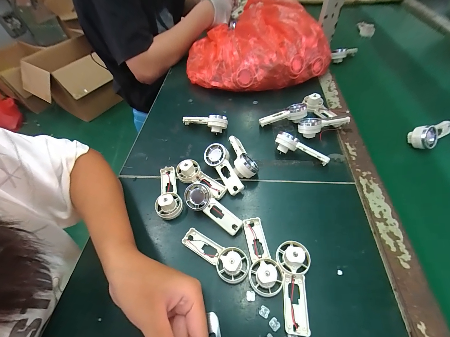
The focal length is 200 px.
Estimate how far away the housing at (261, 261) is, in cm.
25.6
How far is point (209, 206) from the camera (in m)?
0.278
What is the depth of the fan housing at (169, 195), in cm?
32.2
